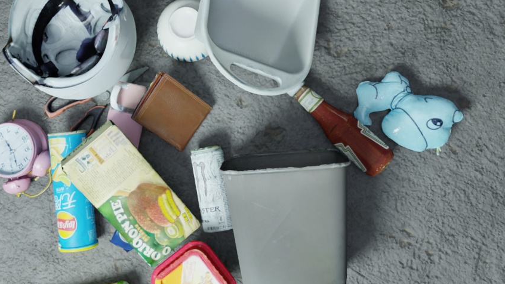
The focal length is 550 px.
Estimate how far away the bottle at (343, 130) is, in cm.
93.5
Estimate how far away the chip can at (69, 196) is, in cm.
98.4
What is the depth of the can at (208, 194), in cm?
96.0
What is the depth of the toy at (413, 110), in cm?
92.2
